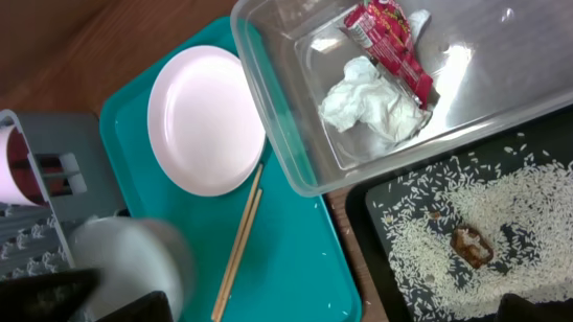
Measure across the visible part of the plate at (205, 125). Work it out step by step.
Actual span ≈ 18.8 cm
Opposite edges: (178, 54), (226, 192)
Span in pixels = √((226 - 178)² + (192 - 54)²) = 146 px
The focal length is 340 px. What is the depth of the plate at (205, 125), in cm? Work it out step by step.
Distance from the camera = focal length × actual span / span in pixels = 340 × 18.8 / 146 = 43.8 cm
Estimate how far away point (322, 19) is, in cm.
36.0
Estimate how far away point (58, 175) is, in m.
0.449
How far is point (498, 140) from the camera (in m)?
0.324
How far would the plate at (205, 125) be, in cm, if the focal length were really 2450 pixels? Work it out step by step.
Distance from the camera = focal length × actual span / span in pixels = 2450 × 18.8 / 146 = 315.5 cm
